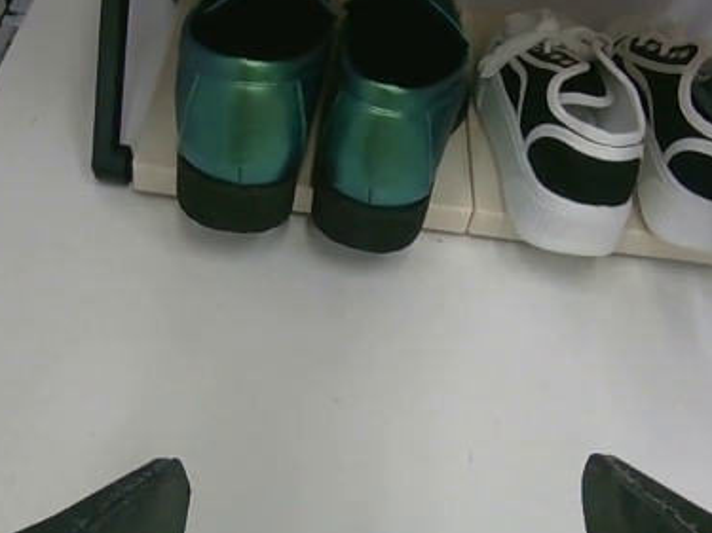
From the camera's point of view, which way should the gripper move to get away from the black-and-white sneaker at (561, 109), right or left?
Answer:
left
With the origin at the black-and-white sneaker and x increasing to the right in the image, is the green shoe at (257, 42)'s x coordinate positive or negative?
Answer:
negative
